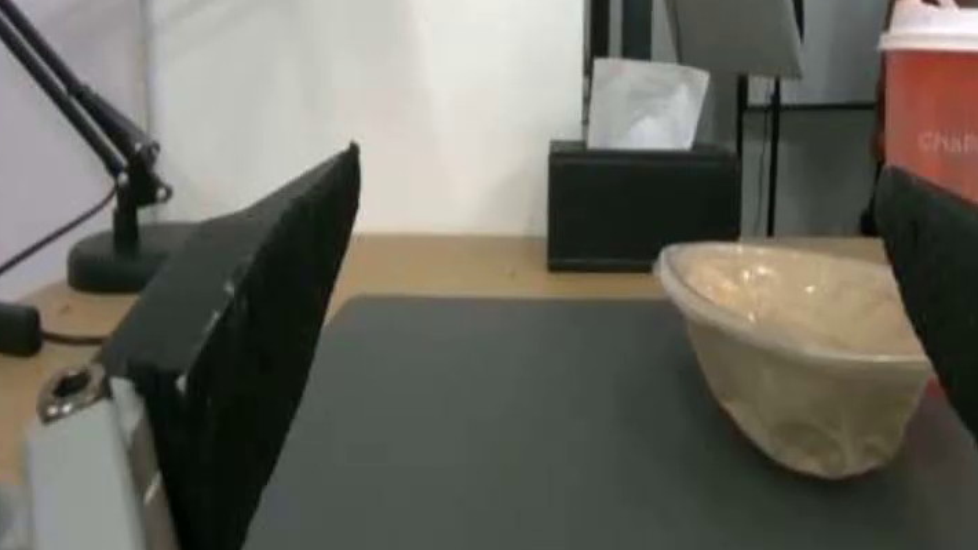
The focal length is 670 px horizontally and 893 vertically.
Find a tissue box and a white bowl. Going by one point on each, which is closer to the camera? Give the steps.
Tissue box: at (617, 203), depth: about 67.5 cm
White bowl: at (792, 385), depth: about 31.1 cm
Depths: 31.1 < 67.5
Closer: white bowl
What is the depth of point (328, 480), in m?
0.34
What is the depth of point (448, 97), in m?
0.82
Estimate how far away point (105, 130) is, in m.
0.64
